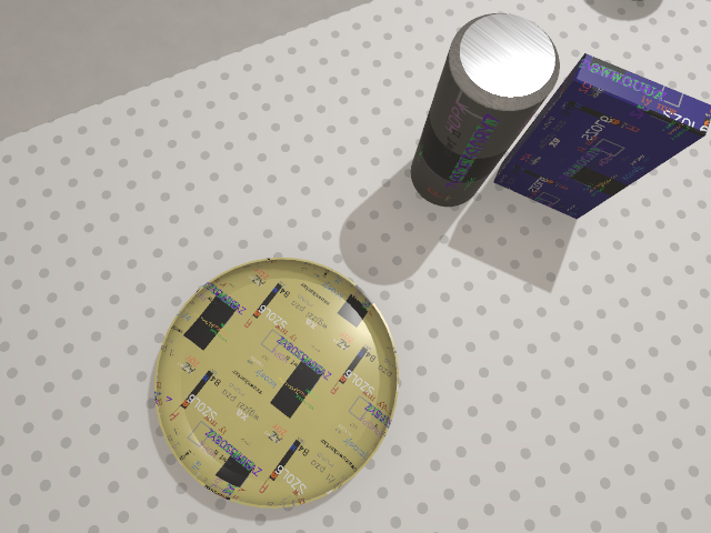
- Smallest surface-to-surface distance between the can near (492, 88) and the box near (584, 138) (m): 0.010
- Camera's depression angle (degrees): 77
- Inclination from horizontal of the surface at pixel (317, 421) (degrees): 0
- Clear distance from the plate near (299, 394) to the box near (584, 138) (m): 0.132
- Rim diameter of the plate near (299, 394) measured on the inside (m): 0.152
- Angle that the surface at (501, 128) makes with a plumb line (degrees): 0
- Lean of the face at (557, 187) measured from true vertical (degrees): 0
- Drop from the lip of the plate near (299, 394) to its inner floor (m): 0.014
